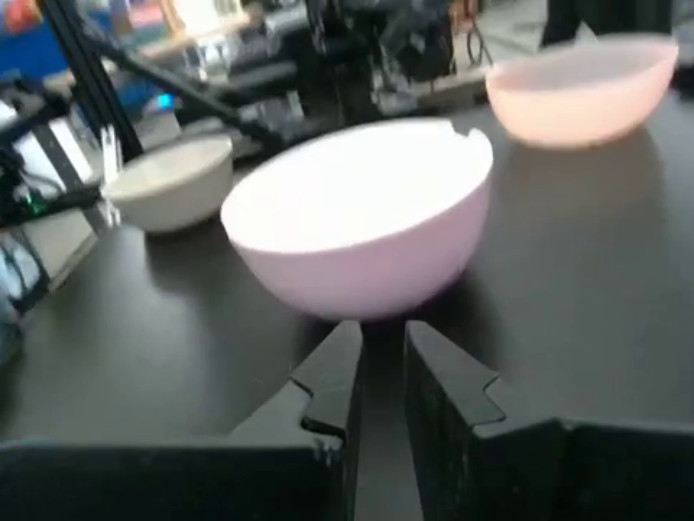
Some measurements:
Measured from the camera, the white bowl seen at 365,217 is 41.5 centimeters away.
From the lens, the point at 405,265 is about 29.3 centimeters away.
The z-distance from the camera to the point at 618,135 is 51.2 centimeters.
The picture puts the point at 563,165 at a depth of 49.7 centimeters.
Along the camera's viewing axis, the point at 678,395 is 24.4 centimeters out.
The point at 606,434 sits 4.0 centimeters from the camera.
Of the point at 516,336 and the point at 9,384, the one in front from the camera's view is the point at 516,336.
